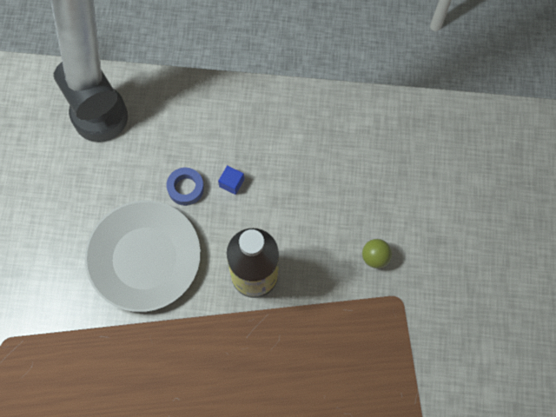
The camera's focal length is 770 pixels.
The depth at the block @ (231, 180) is 112.7 cm.
The plate @ (142, 255) lies at roughly 111.6 cm from the camera.
The z-distance from the camera to the ball @ (376, 253) is 108.0 cm.
